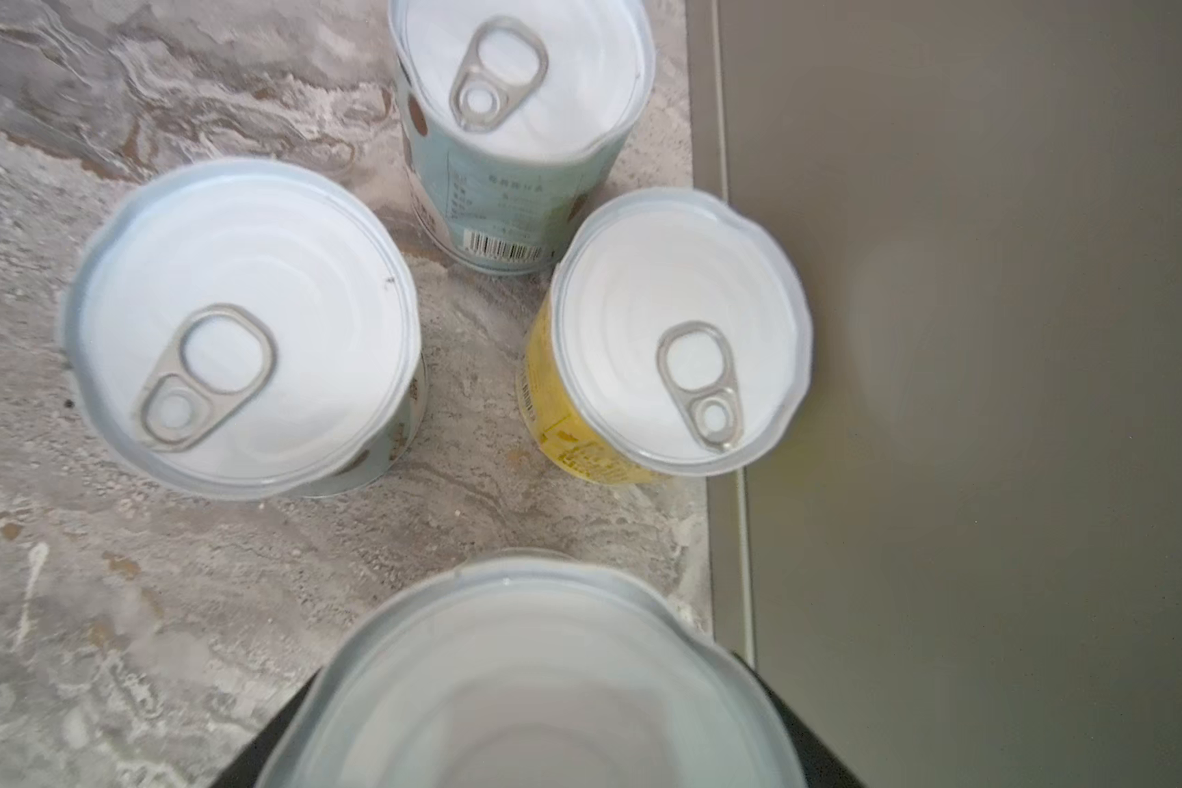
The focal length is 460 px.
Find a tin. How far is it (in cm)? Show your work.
Location: (661, 386)
Endpoints: (547, 296), (800, 400)
Size in pixels = √((800 - 547)² + (400 - 296)²) = 274 px
True size ≈ 7.4 cm
Depth = focal length · true size / size in pixels = 460 · 7.4 / 274 = 12.4 cm
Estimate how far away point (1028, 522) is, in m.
0.087
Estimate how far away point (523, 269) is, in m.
0.179
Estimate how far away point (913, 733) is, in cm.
10.6
